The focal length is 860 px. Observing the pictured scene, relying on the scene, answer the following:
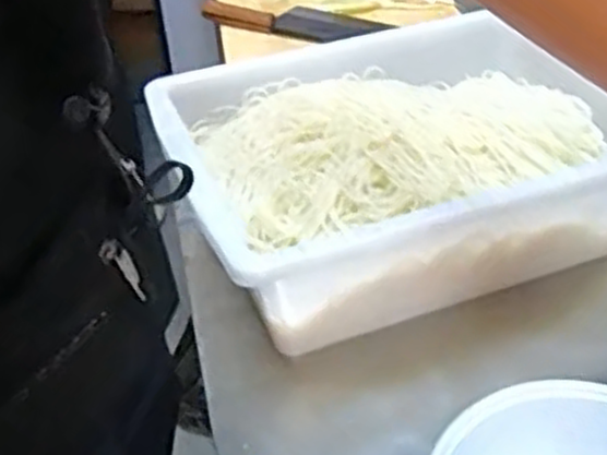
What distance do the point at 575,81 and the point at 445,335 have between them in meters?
0.35

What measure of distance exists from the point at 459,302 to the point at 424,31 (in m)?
0.36

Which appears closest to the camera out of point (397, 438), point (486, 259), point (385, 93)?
point (397, 438)

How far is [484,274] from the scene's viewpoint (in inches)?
28.80

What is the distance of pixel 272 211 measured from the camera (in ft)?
2.38

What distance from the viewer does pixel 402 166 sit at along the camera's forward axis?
29.09 inches

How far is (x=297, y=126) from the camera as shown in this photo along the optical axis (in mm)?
776

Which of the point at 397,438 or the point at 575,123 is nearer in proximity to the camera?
the point at 397,438

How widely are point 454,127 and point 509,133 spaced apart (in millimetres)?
52

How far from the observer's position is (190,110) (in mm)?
877

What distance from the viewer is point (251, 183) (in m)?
0.75

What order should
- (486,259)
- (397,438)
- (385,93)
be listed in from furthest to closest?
1. (385,93)
2. (486,259)
3. (397,438)

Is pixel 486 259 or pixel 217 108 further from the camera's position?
pixel 217 108

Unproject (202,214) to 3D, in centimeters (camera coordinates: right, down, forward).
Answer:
(-7.8, -1.0, 67.1)

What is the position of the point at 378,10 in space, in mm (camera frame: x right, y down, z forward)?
(109, -318, 1248)

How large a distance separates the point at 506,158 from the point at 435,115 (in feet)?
0.26

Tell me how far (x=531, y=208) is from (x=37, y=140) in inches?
16.36

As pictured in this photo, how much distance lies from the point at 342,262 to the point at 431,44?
0.41 metres

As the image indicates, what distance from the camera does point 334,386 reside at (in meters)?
0.69

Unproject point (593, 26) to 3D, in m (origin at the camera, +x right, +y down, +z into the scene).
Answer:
(0.121, -0.084, 0.351)

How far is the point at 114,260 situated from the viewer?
0.47 m

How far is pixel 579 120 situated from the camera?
2.743 ft
